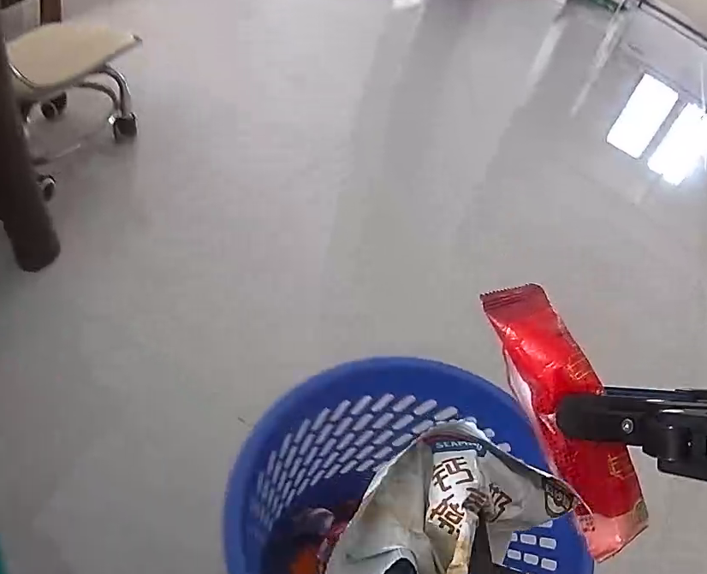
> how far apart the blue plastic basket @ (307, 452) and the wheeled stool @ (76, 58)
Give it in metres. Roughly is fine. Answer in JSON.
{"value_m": 0.76}
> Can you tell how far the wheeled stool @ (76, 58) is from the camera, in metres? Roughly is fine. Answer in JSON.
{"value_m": 0.73}
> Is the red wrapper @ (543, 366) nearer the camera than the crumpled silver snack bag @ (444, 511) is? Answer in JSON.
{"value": false}
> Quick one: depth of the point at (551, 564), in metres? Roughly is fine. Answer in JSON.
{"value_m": 0.32}
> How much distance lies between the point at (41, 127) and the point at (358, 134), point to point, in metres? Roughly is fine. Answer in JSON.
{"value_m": 0.67}
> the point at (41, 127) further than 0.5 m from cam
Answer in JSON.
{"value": true}
